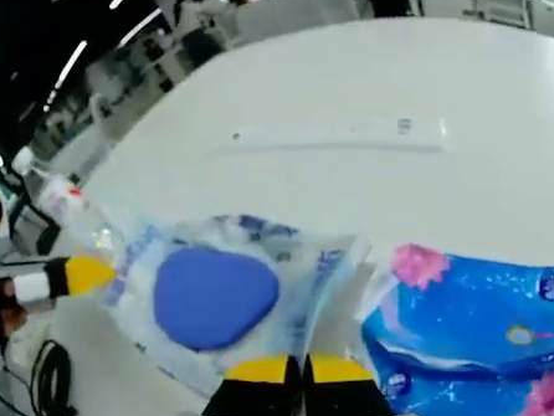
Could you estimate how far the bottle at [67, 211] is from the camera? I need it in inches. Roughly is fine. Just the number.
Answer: 10
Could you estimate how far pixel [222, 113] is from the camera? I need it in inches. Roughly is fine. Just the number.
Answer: 16
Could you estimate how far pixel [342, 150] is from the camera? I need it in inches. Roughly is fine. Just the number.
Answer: 9
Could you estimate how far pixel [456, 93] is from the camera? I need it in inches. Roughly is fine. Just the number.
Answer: 9
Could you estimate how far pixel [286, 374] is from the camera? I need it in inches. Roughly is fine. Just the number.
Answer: 3
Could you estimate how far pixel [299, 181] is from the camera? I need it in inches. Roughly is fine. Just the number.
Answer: 9
